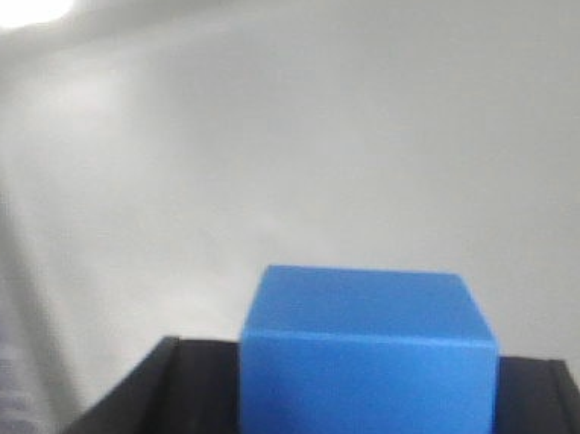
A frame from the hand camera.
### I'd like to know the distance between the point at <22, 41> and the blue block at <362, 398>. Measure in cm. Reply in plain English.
Taking depth into account, the point at <22, 41> and the blue block at <362, 398> are 19.6 centimeters apart.

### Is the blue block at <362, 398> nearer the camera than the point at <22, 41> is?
yep

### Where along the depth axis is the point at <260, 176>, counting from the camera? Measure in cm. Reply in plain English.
The distance from the camera to the point at <260, 176> is 26.0 centimeters.

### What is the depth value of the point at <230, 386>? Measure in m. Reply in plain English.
From the lens, the point at <230, 386> is about 0.105 meters away.

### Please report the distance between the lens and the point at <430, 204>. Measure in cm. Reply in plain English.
Looking through the camera, the point at <430, 204> is about 26.5 centimeters away.

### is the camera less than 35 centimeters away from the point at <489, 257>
yep

